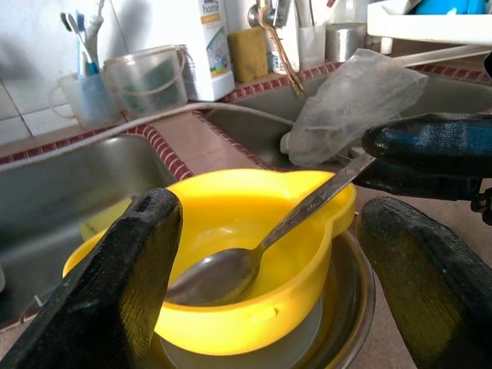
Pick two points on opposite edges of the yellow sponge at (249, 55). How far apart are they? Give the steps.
Physical span ≈ 8.8 cm
Edges: (244, 30), (254, 78)
Span in pixels = √((254 - 244)² + (78 - 30)²) = 49 px
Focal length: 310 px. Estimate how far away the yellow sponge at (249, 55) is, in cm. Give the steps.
Distance from the camera = focal length · physical span / span in pixels = 310 · 8.8 / 49 = 55.7 cm
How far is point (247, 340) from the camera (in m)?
0.129
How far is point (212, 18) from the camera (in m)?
0.482
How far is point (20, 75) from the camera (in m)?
0.474
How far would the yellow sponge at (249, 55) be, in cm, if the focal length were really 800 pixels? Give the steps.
Distance from the camera = focal length · physical span / span in pixels = 800 · 8.8 / 49 = 143.7 cm
